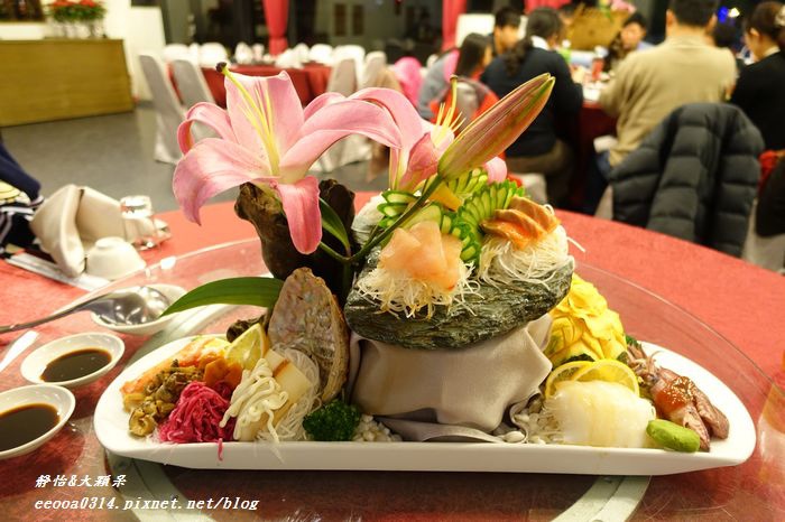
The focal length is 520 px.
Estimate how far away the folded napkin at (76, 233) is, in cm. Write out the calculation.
Edges: (45, 252), (112, 197)
True span: about 15.4 cm
Span in pixels = sqrt((112 - 45)^2 + (252 - 197)^2) = 87 px
Depth = focal length * true span / span in pixels = 520 * 15.4 / 87 = 92.0 cm
